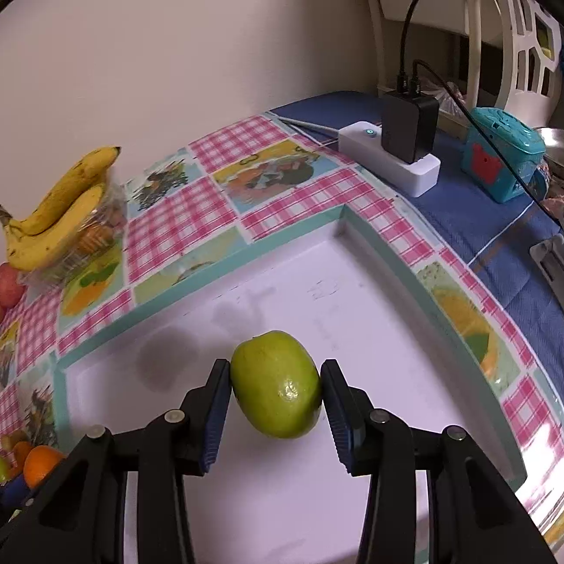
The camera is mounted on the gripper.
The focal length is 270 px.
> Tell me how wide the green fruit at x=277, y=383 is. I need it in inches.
Approx. 1.5 inches.
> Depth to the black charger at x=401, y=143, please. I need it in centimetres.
Approx. 19.4 centimetres.
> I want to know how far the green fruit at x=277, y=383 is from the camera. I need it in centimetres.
Approx. 10.1 centimetres.
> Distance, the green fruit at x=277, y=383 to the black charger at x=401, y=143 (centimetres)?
Approx. 23.0 centimetres.
